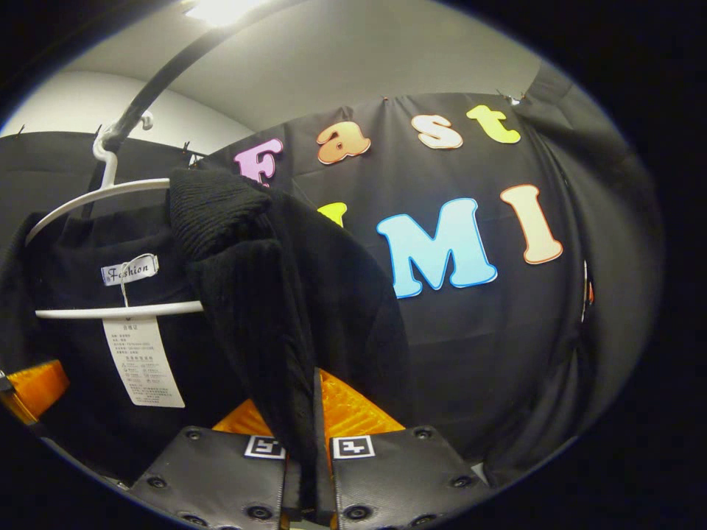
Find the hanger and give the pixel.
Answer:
(93, 195)

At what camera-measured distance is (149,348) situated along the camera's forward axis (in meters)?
0.101

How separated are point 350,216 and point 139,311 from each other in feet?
2.417

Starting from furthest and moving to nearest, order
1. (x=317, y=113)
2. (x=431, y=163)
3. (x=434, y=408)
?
(x=317, y=113), (x=431, y=163), (x=434, y=408)

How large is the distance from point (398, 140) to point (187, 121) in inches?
87.18

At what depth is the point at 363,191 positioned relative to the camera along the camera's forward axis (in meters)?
0.795

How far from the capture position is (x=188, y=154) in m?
1.049

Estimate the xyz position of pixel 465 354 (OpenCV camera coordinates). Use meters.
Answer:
(0.356, 0.298, 0.614)

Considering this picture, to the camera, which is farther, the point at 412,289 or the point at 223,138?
the point at 223,138

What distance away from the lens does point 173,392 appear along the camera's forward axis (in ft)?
0.339

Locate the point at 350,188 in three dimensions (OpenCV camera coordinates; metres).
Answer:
(-0.003, -0.313, 0.812)

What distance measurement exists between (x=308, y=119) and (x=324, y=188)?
50.0cm

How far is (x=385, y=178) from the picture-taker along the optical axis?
779mm

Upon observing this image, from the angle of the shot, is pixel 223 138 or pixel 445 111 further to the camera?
pixel 223 138

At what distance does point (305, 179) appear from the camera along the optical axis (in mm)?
872

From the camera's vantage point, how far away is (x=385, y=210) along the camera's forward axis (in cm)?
76.0

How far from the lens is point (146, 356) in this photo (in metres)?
0.098

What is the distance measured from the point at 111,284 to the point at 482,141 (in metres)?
1.058
